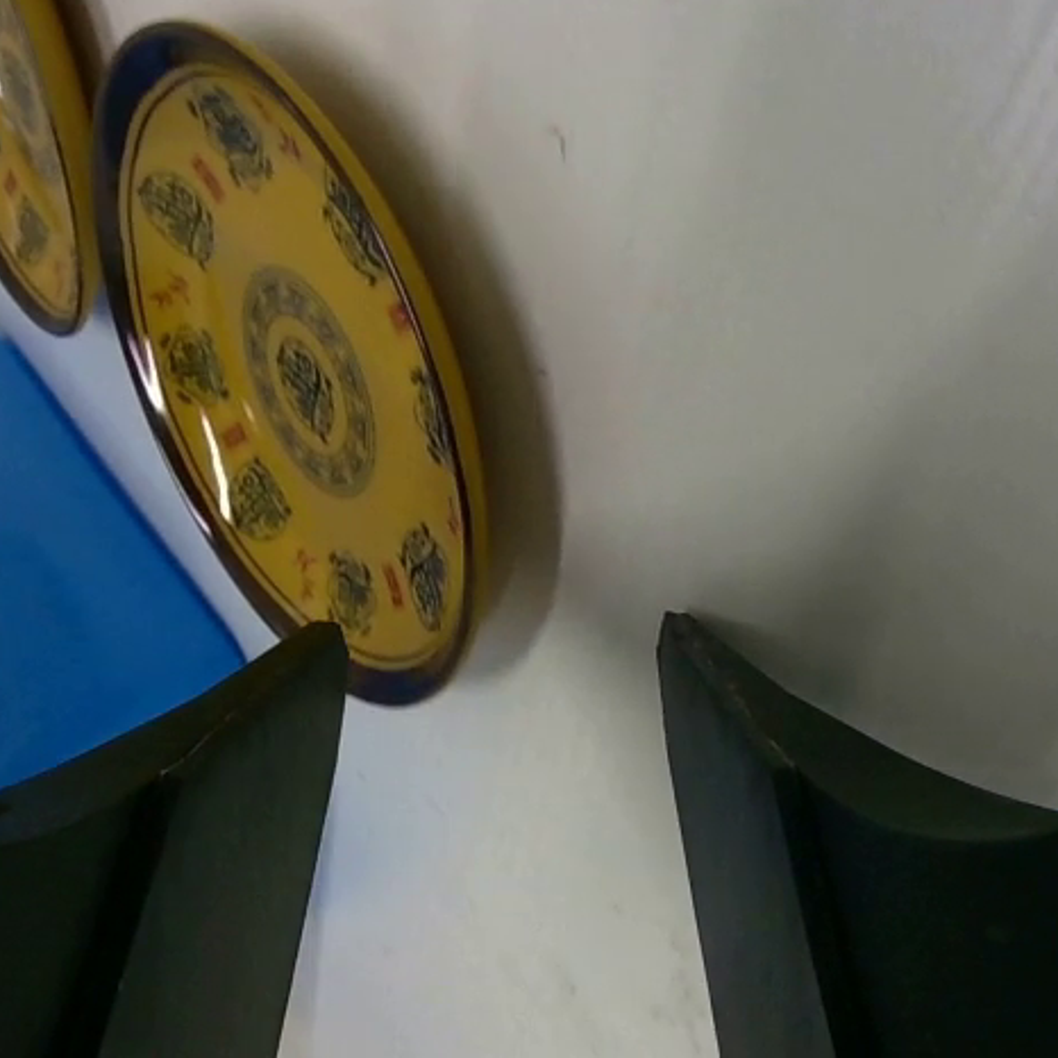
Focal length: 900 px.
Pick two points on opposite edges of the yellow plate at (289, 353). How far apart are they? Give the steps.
Physical size ≈ 14.1 cm
Edges: (154, 28), (430, 690)
Apparent size = √((430 − 154)² + (690 − 28)²) = 717 px
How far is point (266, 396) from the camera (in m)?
0.224
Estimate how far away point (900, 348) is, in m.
0.101
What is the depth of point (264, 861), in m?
0.102
